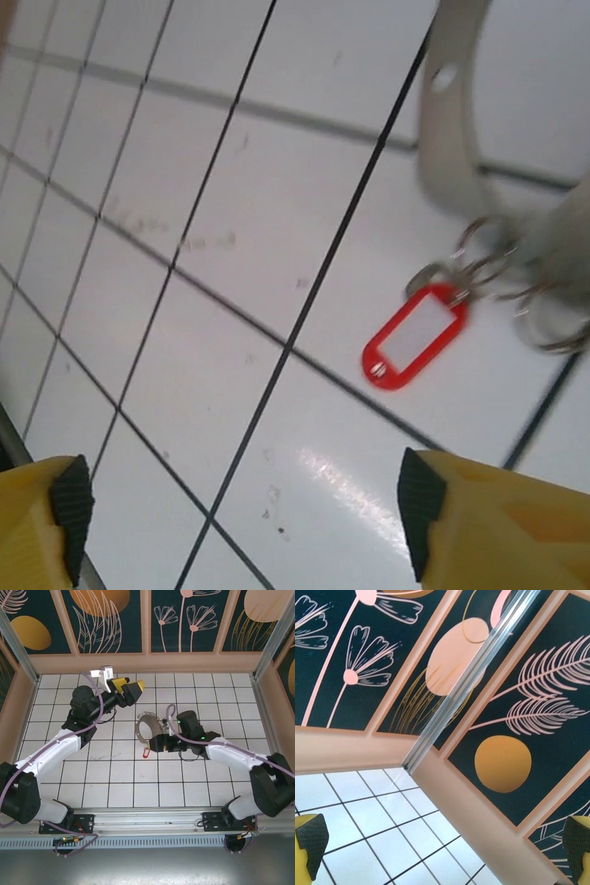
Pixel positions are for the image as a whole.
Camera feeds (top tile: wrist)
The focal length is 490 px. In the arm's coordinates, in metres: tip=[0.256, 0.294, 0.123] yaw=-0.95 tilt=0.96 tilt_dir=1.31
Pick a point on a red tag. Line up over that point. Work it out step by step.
Red tag: at (417, 335)
Spot straight below the gripper: (453, 443)
Error right in the picture ≈ -0.010 m
Error up in the picture ≈ 0.040 m
Picture right, in the arm's axes = (cos(yaw), sin(yaw)) = (cos(-0.95), sin(-0.95)) = (0.582, -0.813)
Picture up, in the arm's axes = (-sin(yaw), cos(yaw)) = (0.813, 0.582)
Move = error right · picture right + error up · picture up = -0.010 · (0.582, -0.813) + 0.040 · (0.813, 0.582) = (0.027, 0.031) m
Goal = tip + move = (0.256, 0.294) + (0.027, 0.031) = (0.283, 0.325) m
Distance to move = √(0.027² + 0.031²) = 0.041 m
Lined up to begin with (within 0.02 m)? 0.041 ≥ 0.02, so no
